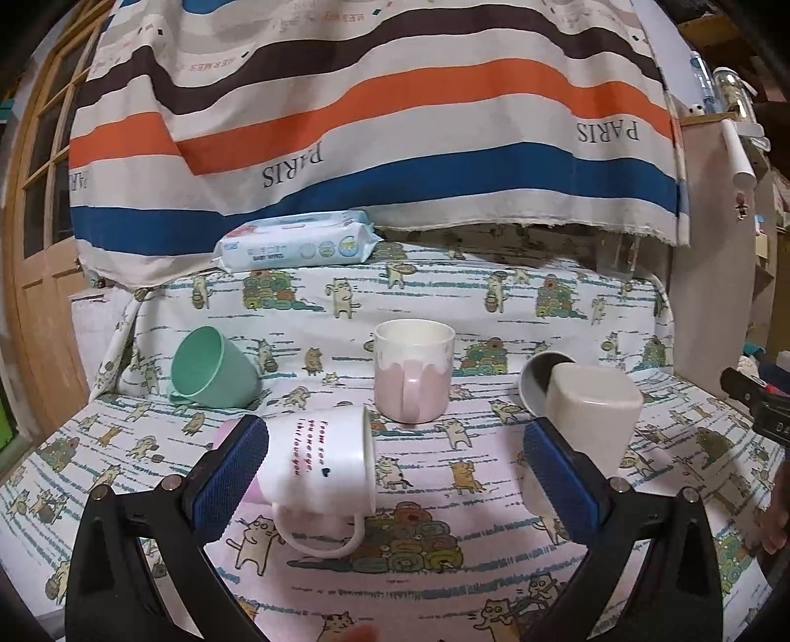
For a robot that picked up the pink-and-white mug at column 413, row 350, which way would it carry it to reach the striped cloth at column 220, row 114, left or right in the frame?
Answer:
left
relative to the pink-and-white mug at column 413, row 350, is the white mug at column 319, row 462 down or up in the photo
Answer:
down
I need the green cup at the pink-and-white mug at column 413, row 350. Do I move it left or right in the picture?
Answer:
right
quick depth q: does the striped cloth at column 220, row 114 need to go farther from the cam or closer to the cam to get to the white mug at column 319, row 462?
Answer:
closer
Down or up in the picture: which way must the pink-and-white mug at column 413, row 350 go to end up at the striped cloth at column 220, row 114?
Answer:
up
